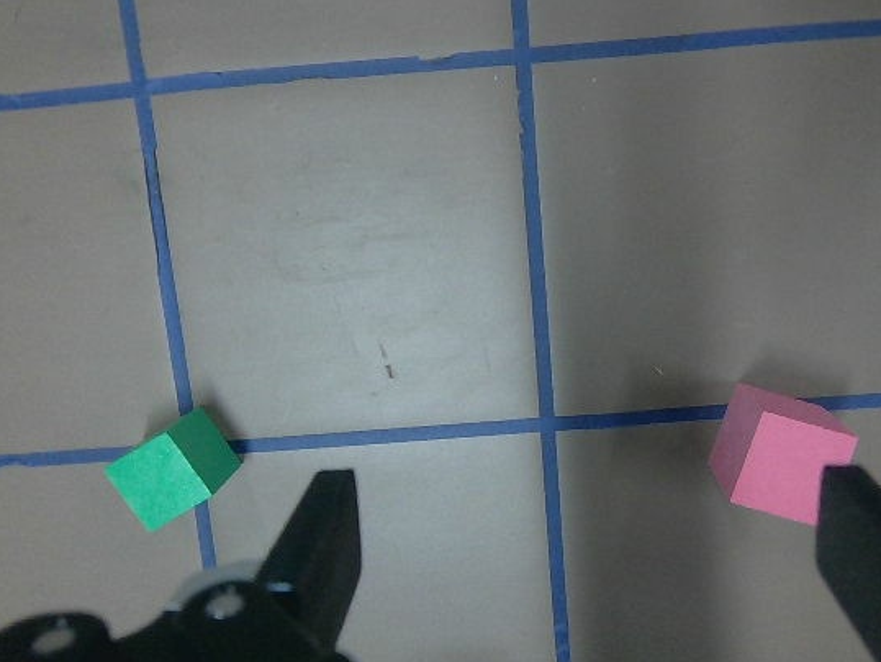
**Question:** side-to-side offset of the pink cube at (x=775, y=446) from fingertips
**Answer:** right: 12.4 centimeters

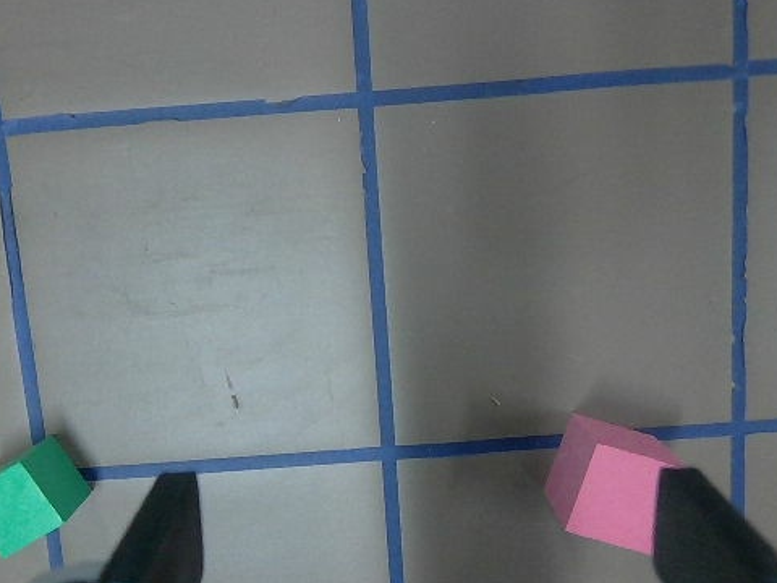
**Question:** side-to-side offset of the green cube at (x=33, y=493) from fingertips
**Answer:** left: 22.8 centimeters

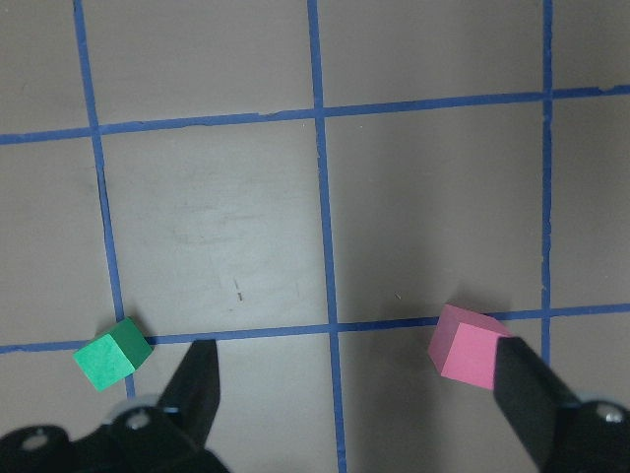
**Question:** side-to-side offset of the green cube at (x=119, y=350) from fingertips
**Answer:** left: 22.6 centimeters

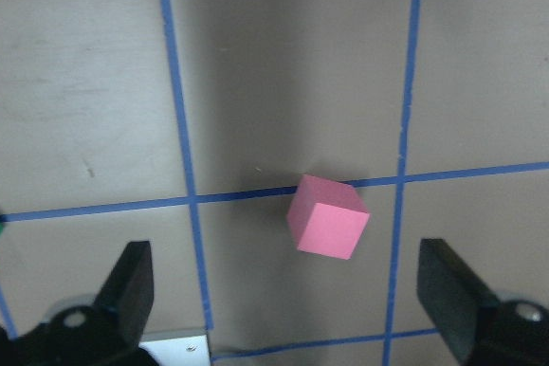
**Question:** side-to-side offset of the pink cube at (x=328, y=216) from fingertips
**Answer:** right: 5.7 centimeters

